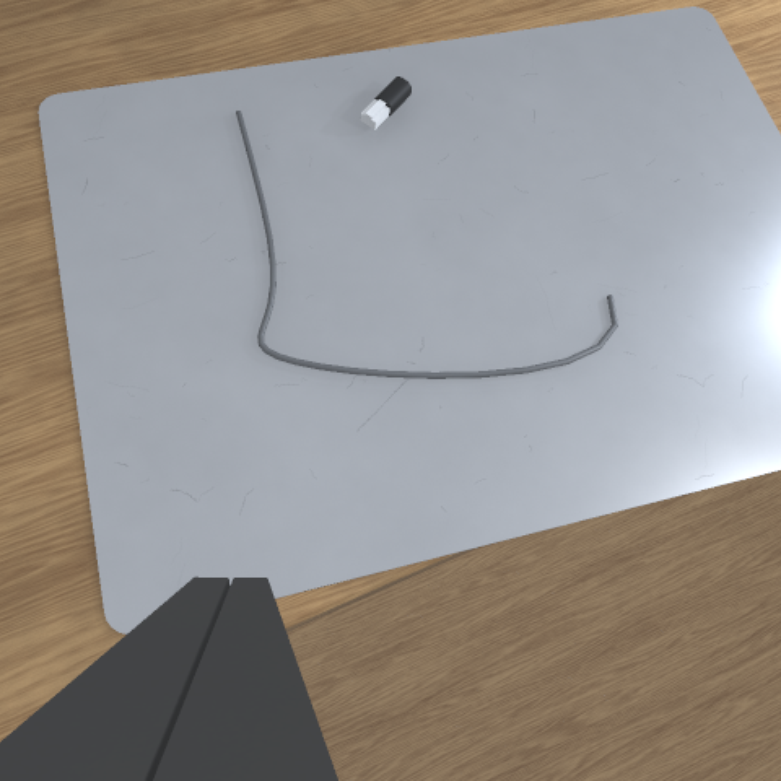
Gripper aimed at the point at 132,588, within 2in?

No

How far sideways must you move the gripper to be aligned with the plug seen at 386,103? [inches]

1.6 to the right

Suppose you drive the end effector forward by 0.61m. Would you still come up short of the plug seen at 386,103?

No

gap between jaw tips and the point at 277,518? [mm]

248

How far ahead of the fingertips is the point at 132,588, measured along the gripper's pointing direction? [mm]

210

